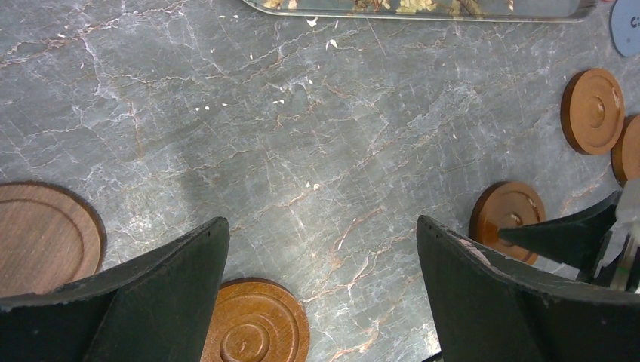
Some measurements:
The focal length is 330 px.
> I need the approach-axis distance from the fingertips to the amber coaster at (x=509, y=207).
A) 403 millimetres
B) 128 millimetres
C) 73 millimetres
D) 227 millimetres
B
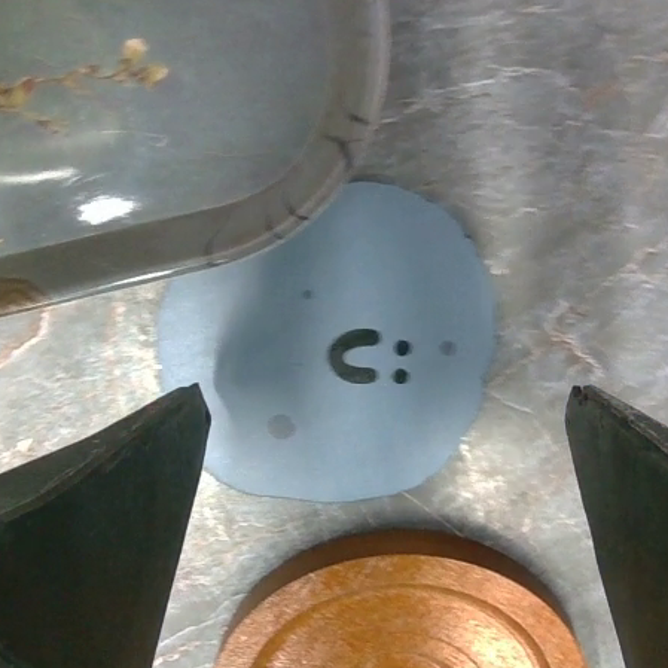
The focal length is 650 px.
> I need the approach-axis distance from the fingertips to the blue coaster at (x=331, y=335).
19 millimetres
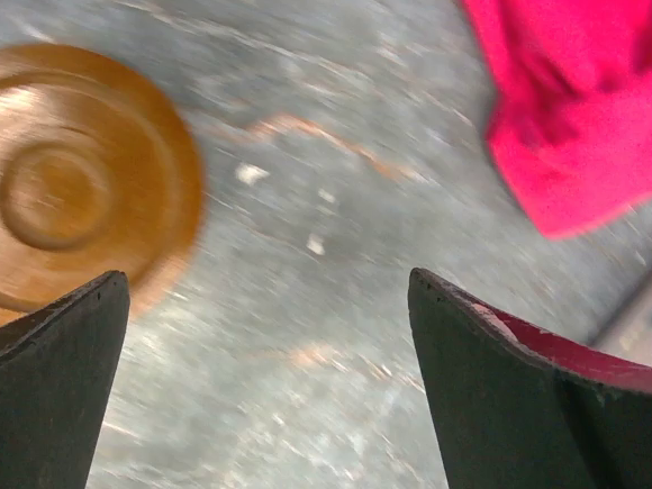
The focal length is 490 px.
> I need the approach-axis distance from the fingertips to the amber coaster at (x=44, y=165).
A) 13 millimetres
B) 25 millimetres
C) 50 millimetres
D) 7 millimetres
C
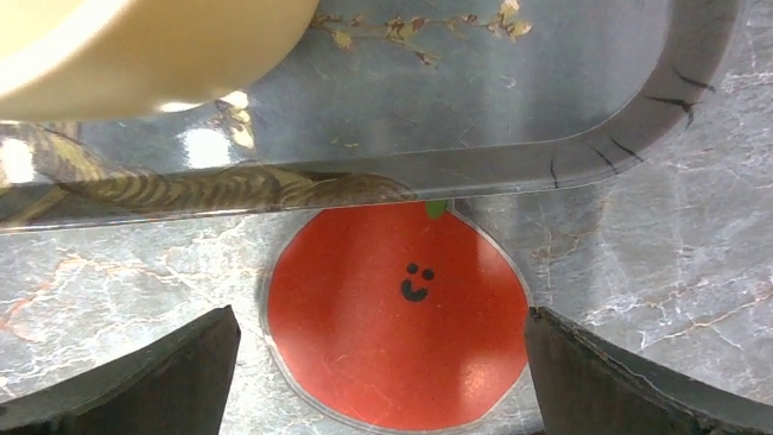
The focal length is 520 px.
> I need the approach-axis distance from the fingertips to the red coaster at (x=399, y=300).
6 millimetres
